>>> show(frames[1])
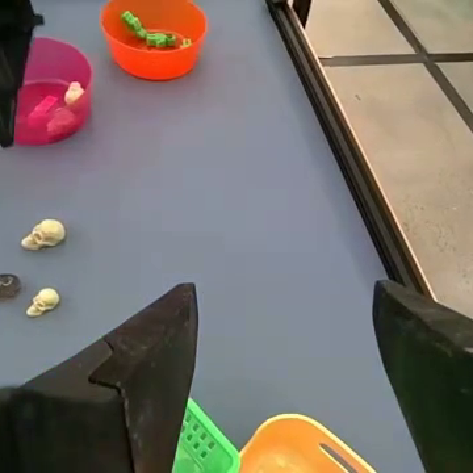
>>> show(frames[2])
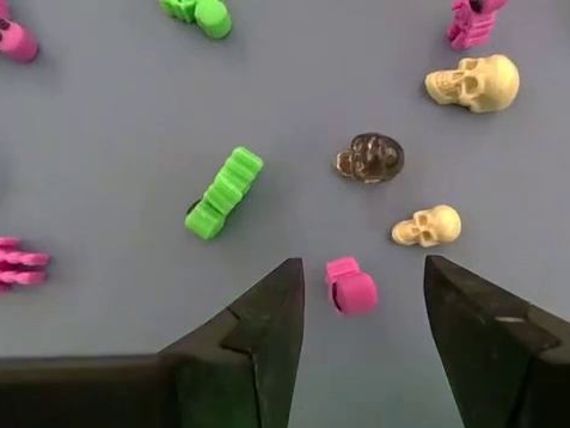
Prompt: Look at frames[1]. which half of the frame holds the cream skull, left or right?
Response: left

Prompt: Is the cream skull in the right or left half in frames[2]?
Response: right

